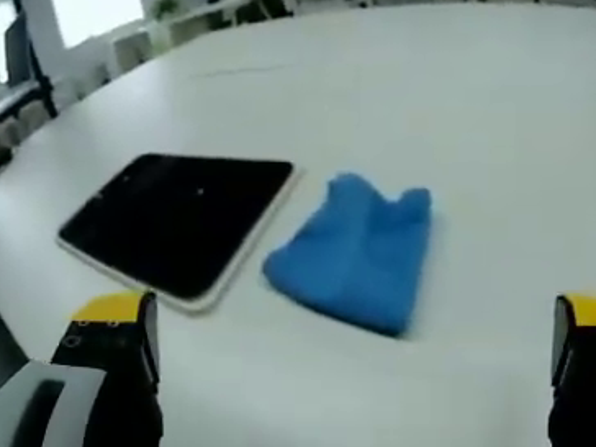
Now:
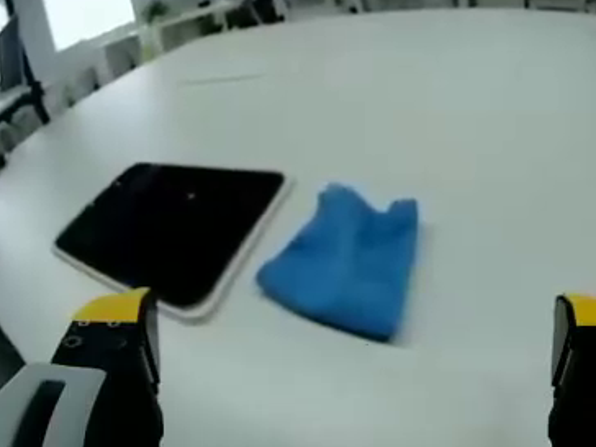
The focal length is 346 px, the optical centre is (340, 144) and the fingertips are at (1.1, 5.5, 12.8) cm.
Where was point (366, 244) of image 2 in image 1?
[376, 234]
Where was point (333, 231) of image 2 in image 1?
[342, 221]
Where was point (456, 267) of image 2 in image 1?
[468, 259]
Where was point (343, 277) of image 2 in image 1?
[351, 268]
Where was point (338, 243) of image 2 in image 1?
[347, 233]
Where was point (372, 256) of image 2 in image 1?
[383, 246]
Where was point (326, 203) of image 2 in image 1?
[336, 193]
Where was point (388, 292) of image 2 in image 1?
[399, 284]
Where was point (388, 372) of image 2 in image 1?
[394, 368]
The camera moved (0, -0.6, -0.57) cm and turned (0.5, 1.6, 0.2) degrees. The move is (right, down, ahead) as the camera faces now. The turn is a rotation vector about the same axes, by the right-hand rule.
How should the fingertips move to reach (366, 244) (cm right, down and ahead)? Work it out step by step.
Same point in image 1: (376, 234)
Lens distortion: small
Corrected for the turn = (376, 234) rotated by (-0.5, -1.6, -0.2) degrees = (367, 237)
Parallax in y = 237 − 244 = -7 px, too small to triangulate
Depth by eye ≈ 21.7 cm
Right of the camera ≈ 1.7 cm
Down from the camera ≈ 6.5 cm
From the fingertips = (right, down, depth) − fingertips = (1.7, 6.5, 21.7) − (1.1, 5.5, 12.8) = (0.6, 1.0, 8.9) cm
If I closed now, would that point be between the fingertips? no
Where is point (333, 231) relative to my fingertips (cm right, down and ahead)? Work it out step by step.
Same point in image 1: (342, 221)
Lens distortion: small
Corrected for the turn = (342, 221) rotated by (-0.5, -1.6, -0.2) degrees = (333, 224)
Parallax in y = 224 − 231 = -7 px, too small to triangulate
Depth by eye ≈ 22.8 cm
Right of the camera ≈ -0.5 cm
Down from the camera ≈ 5.9 cm
From the fingertips = (right, down, depth) − fingertips = (-0.5, 5.9, 22.8) − (1.1, 5.5, 12.8) = (-1.6, 0.4, 10.0) cm
If I closed now, would that point be between the fingertips? no
